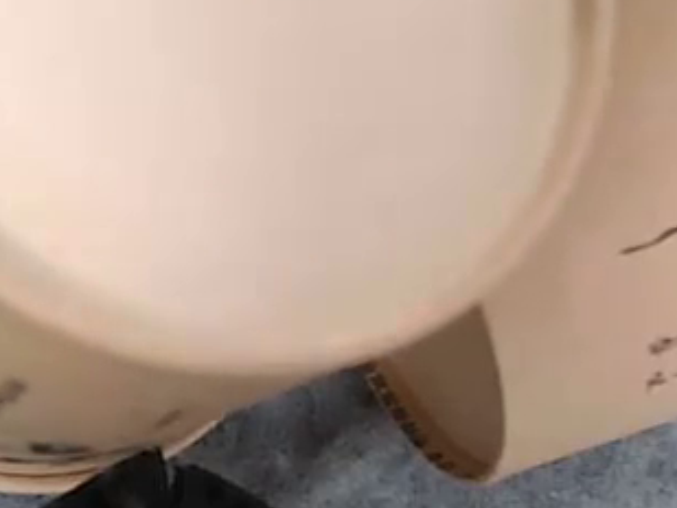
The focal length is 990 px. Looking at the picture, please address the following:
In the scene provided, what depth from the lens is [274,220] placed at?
6.7cm

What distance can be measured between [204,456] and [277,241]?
86 millimetres

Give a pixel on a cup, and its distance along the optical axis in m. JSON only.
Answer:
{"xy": [178, 93], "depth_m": 0.066}

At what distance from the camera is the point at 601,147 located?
111 millimetres

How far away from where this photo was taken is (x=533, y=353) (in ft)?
0.361

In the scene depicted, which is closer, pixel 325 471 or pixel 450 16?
pixel 450 16

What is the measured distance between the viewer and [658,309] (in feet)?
0.371

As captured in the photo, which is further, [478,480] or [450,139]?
[478,480]

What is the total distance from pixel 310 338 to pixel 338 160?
12 mm

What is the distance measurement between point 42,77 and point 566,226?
6.4cm

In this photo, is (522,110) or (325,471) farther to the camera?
(325,471)

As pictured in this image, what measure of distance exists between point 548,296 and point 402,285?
0.144 feet

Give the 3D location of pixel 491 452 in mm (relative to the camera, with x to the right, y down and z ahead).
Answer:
(18, 24, 119)

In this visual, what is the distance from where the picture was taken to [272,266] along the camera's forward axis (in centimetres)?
6.6

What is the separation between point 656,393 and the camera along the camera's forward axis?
0.119 meters

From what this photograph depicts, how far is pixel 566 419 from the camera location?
0.117 meters

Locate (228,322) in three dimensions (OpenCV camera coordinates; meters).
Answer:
(-0.007, 0.005, 0.065)

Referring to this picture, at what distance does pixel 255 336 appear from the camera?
6.5 cm
